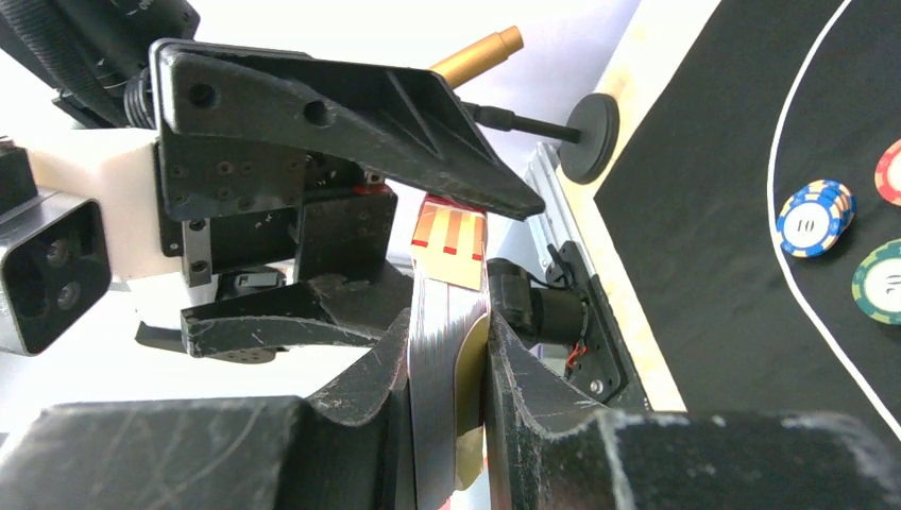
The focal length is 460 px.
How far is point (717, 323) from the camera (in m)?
0.359
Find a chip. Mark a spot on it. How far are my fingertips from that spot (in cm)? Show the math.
Where the fingertips would meet: at (453, 343), depth ~ 14.8 cm
Chip: at (877, 275), depth ~ 24.2 cm
Ahead = object depth - fingertip depth = 24.2 - 14.8 = 9.4 cm
Right of the fingertips ~ 22.4 cm
Down from the fingertips ~ -1.9 cm
Distance = sqrt(ahead**2 + right**2 + down**2) = sqrt(9.4**2 + 22.4**2 + (-1.9)**2) = 24.4 cm
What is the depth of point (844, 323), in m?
0.272
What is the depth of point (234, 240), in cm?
19.7
